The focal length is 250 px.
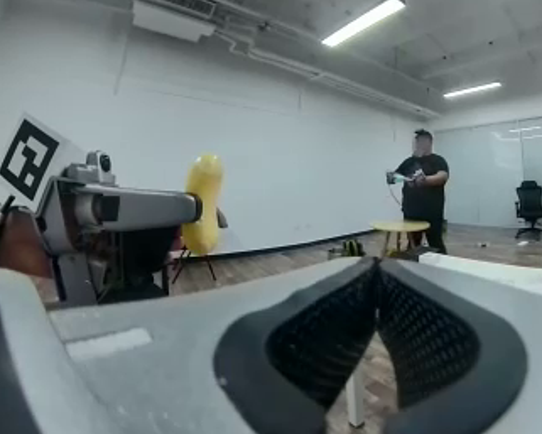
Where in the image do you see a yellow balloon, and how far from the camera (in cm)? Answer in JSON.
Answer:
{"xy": [201, 201], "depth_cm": 23.4}

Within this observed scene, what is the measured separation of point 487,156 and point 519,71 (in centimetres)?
207.5

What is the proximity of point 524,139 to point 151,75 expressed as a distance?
6.564 meters

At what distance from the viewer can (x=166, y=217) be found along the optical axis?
213 mm

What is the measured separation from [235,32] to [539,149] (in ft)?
18.888

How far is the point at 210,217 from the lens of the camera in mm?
252

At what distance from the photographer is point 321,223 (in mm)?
4399

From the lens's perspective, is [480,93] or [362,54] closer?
[362,54]

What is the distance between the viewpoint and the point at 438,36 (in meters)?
2.925

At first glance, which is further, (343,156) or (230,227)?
(343,156)

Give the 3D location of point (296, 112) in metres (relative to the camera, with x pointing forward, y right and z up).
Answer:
(3.952, 0.335, 1.661)

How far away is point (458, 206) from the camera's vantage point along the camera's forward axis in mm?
4843

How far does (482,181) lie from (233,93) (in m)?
5.226

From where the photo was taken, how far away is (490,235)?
3.571m

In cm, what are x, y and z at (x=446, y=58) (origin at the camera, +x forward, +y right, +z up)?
(358.2, 337.1, 313.2)

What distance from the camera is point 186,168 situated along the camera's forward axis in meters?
3.522

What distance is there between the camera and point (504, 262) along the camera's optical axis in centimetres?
238.8

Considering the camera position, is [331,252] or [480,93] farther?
[480,93]
